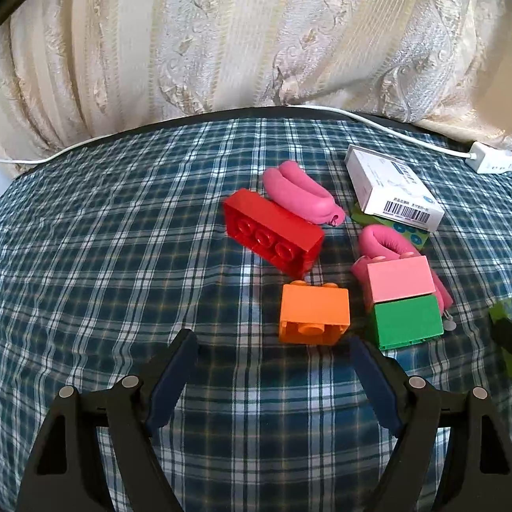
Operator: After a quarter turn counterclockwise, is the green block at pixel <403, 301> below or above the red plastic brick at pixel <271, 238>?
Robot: Above
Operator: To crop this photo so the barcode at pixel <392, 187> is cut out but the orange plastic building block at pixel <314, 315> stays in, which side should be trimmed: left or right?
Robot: Right
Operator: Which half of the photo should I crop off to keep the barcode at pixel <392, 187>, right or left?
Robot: Left
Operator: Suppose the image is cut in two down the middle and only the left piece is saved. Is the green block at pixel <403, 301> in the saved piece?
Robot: No
